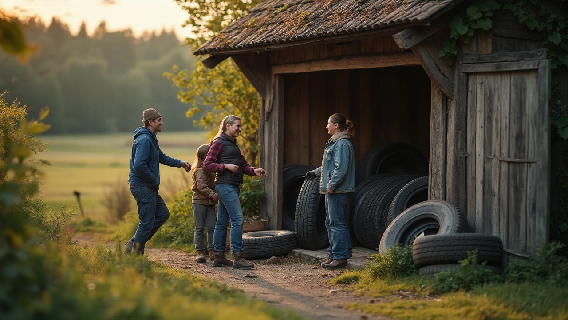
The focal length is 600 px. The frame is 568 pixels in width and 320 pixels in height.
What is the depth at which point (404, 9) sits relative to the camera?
6.96 meters

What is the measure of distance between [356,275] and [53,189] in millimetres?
24539

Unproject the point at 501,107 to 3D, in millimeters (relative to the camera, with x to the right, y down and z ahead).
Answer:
(2485, -595, 6816)

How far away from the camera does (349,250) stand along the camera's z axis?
801cm

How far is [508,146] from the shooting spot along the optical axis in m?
6.73

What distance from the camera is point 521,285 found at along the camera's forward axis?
586 centimetres

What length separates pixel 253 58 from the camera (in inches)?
407

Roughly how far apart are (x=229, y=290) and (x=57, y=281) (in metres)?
2.44

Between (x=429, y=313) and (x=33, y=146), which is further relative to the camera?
(x=33, y=146)

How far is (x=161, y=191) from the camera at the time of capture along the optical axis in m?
15.5

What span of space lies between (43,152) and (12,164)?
212 inches

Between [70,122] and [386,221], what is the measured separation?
56022 millimetres

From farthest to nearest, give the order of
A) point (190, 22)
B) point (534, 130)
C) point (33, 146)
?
point (190, 22) → point (33, 146) → point (534, 130)

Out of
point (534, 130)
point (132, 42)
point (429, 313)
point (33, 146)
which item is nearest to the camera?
point (429, 313)

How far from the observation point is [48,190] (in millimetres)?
11250

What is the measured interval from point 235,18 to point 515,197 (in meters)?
9.03

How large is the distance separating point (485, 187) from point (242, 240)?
360 centimetres

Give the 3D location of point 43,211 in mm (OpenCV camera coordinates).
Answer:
(-3515, 750, 8734)

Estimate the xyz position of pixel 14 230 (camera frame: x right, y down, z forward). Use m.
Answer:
(-1.67, 0.44, 3.69)

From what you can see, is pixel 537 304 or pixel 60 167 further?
pixel 60 167

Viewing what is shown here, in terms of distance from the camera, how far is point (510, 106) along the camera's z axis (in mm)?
6707

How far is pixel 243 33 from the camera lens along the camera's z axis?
32.8 ft

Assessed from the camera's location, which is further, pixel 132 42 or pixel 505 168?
pixel 132 42
